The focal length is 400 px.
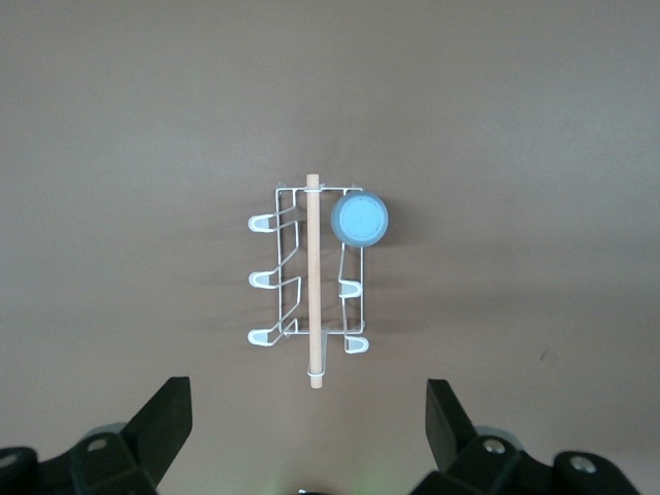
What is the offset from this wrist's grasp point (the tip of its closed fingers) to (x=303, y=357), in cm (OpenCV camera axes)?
(-3.8, 11.1, 49.5)

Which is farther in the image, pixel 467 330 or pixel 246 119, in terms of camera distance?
pixel 467 330

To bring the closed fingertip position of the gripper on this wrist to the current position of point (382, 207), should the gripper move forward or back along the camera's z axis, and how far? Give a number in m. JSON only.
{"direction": "forward", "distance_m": 0.295}

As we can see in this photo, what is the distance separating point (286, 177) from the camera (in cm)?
61.6

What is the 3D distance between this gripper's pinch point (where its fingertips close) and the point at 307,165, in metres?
0.49

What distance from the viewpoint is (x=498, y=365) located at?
65.4 centimetres

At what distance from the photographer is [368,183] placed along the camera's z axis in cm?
61.5

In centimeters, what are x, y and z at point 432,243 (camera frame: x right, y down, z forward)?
(15.6, -1.3, 62.7)

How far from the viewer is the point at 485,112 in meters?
0.59

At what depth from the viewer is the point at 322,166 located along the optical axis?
61.2 centimetres

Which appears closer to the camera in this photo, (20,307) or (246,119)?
(246,119)

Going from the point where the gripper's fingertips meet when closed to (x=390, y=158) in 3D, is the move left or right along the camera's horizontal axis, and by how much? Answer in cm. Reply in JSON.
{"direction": "right", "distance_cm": 9.7}

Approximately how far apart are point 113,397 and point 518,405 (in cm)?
68.3

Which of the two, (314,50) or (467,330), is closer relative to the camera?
(314,50)

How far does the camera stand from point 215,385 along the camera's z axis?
2.195ft

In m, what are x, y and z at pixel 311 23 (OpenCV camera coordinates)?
(-0.031, -0.335, 0.581)

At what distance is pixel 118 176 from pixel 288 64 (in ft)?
1.03

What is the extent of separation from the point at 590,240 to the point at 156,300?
0.70 metres

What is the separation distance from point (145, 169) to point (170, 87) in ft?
0.43

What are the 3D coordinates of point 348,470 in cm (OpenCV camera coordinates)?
(2.6, 37.9, 68.8)

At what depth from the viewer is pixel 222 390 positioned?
2.198 feet

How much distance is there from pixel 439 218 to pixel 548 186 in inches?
6.76

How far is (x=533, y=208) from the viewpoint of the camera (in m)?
0.61

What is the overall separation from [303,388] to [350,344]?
0.23 metres

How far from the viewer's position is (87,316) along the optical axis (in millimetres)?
655
